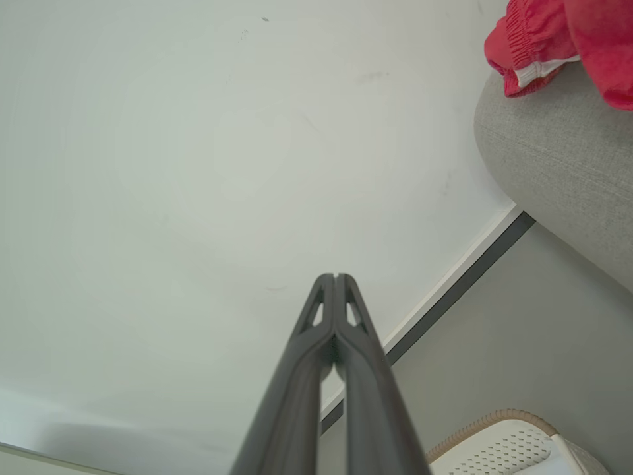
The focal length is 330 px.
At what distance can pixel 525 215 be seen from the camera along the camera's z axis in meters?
0.599

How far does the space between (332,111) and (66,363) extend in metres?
0.827

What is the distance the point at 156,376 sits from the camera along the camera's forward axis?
0.792 m

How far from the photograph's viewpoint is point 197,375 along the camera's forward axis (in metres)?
0.795

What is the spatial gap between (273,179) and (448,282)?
0.422 metres

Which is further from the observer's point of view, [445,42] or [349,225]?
[349,225]

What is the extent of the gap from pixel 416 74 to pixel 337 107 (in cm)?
12.8

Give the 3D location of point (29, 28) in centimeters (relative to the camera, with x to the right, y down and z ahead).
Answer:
(-39.1, -28.5, 46.2)

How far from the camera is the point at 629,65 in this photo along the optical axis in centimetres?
15.1

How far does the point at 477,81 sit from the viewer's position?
0.501 m

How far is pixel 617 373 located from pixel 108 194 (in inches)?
32.47

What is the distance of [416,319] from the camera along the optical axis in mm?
718

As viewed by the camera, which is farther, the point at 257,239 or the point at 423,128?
the point at 257,239

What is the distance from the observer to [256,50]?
1.580 ft

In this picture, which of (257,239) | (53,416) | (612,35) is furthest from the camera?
(53,416)

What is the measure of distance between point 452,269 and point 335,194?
303 millimetres

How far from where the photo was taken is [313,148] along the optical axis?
0.547m

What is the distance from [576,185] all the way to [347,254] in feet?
1.439

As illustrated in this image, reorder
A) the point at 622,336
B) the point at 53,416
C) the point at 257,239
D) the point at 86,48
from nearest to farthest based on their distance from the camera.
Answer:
the point at 622,336 < the point at 86,48 < the point at 257,239 < the point at 53,416

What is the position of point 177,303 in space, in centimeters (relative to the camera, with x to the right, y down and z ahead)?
(-29.3, 13.9, 68.9)

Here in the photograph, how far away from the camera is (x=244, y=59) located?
19.17 inches

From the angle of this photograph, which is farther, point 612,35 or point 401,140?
point 401,140

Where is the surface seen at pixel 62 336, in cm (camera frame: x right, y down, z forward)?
(-56.3, 21.9, 72.1)
